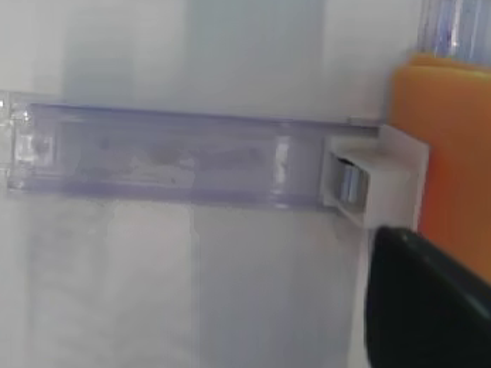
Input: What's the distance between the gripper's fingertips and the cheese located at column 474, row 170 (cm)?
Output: 11.0 centimeters
